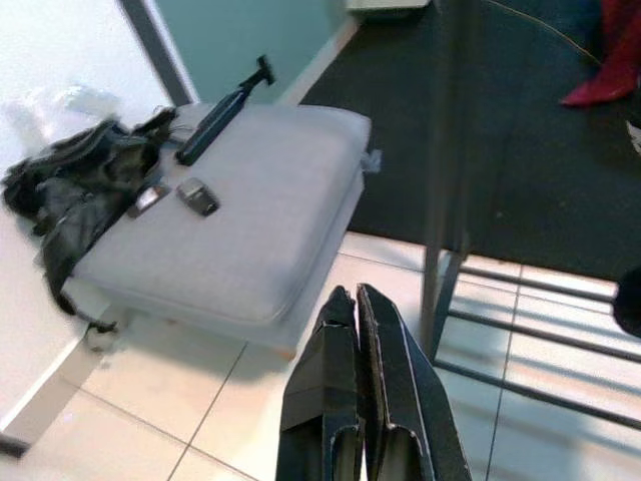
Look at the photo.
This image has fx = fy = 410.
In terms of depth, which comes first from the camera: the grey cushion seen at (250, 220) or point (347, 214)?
The grey cushion seen at (250, 220).
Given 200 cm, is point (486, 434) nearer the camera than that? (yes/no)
Yes.
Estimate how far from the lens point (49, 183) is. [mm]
695 mm.
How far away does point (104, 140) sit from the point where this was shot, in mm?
731 mm.
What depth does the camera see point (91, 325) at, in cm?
83.6 cm.
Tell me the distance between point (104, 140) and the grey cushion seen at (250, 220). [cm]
31.1 cm.
